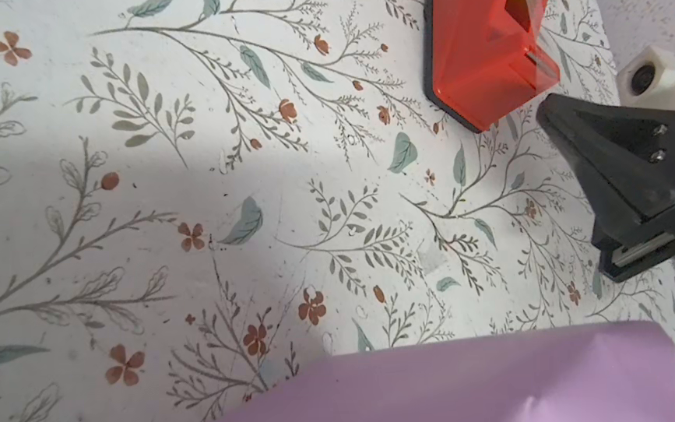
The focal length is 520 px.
Q: Compared with the spot at pixel (x=254, y=396), is the spot at pixel (x=633, y=313) closer to the camera? True or false?
A: False
Q: distance from camera to the spot at pixel (x=346, y=144)? Round it. Say it as you would aloud.
A: Twenty-nine centimetres
Q: In three-dimensional space, how far apart are the spot at pixel (x=198, y=412) and the spot at pixel (x=254, y=396)? Round it. Say it as you would aloud.
A: Three centimetres
